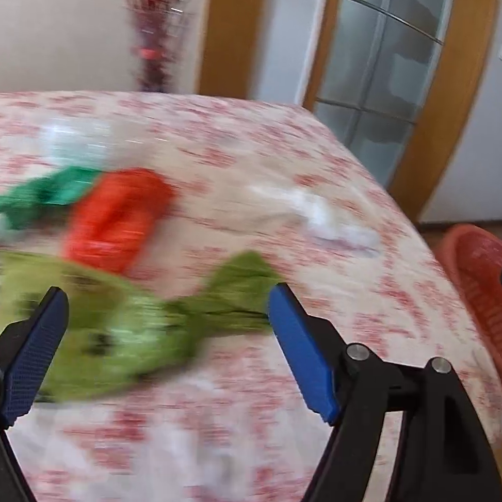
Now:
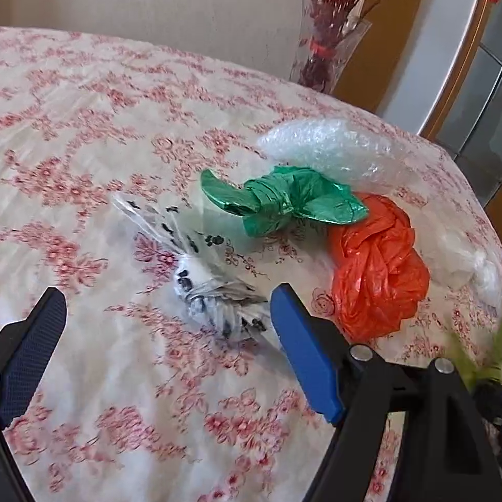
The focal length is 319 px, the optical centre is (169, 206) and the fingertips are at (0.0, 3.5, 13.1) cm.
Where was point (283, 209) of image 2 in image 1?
[16, 203]
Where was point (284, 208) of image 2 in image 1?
[17, 201]
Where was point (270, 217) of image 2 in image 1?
[11, 212]
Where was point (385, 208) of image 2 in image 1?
[113, 177]
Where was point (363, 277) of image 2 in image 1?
[80, 239]
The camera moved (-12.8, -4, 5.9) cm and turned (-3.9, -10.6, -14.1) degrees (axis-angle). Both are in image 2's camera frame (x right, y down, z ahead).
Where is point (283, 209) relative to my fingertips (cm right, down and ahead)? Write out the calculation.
In image 1: (16, 203)
Lens distortion: too large to triangulate
Depth by eye ≈ 17.6 cm
Right of the camera ≈ 6.6 cm
Down from the camera ≈ 0.2 cm
Offset = (right, down, depth) - fingertips = (6.6, 0.2, 17.6) - (0.0, 3.5, 13.1) = (6.6, -3.3, 4.5) cm
Would closing now pinch that exact spot? no
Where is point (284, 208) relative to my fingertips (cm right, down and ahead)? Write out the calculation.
In image 1: (17, 201)
Lens distortion: too large to triangulate
Depth by eye ≈ 17.6 cm
Right of the camera ≈ 6.6 cm
Down from the camera ≈ 0.1 cm
Offset = (right, down, depth) - fingertips = (6.6, 0.1, 17.6) - (0.0, 3.5, 13.1) = (6.6, -3.4, 4.5) cm
Would closing now pinch that exact spot? no
